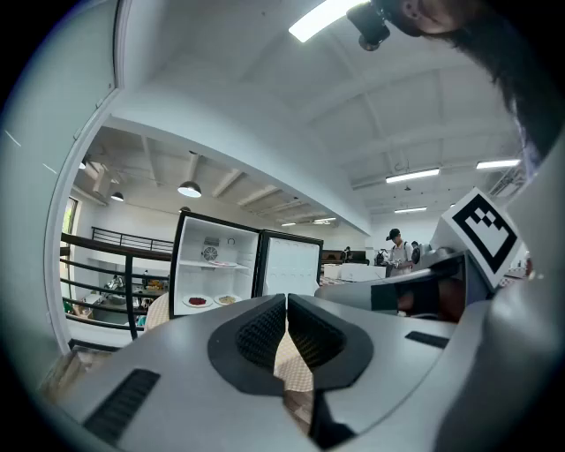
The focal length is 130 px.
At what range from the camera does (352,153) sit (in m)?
2.819

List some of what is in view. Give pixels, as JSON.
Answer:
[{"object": "fridge", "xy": [232, 268]}]

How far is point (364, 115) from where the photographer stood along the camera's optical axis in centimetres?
184.1

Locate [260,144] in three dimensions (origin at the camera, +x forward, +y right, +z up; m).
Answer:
(1.766, -0.337, 1.212)

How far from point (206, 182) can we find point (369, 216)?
6622 millimetres

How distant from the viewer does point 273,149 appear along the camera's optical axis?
191.1cm

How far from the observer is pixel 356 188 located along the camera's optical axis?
391.2cm

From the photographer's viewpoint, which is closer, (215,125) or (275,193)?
(215,125)

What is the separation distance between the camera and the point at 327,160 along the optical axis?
3.023m

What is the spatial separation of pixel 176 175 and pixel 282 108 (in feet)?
13.368

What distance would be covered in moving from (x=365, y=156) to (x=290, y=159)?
6.896ft

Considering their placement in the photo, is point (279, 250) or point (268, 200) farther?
point (268, 200)

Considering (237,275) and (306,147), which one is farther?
(306,147)

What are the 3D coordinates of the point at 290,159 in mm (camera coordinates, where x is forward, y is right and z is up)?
(2144, 107, 1156)

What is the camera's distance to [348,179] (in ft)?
12.597

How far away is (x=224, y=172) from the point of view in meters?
3.844

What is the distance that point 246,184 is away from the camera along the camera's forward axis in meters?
4.457

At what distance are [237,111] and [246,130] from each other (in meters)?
0.346
